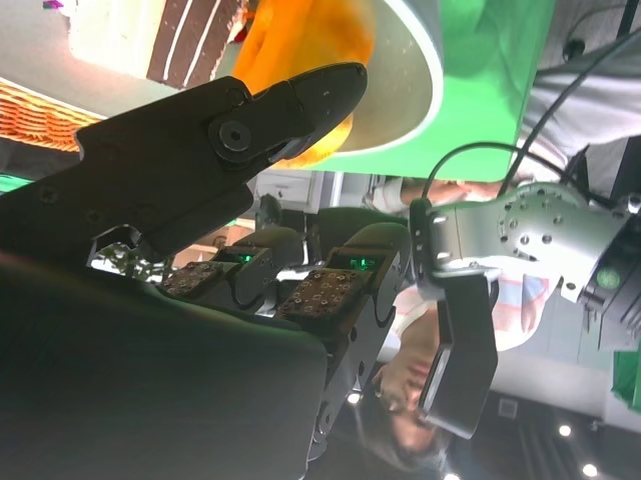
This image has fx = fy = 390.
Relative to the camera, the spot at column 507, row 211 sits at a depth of 258 mm.
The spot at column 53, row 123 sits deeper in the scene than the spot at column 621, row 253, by 143 mm.
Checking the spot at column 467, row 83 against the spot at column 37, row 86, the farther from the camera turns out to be the spot at column 467, row 83.
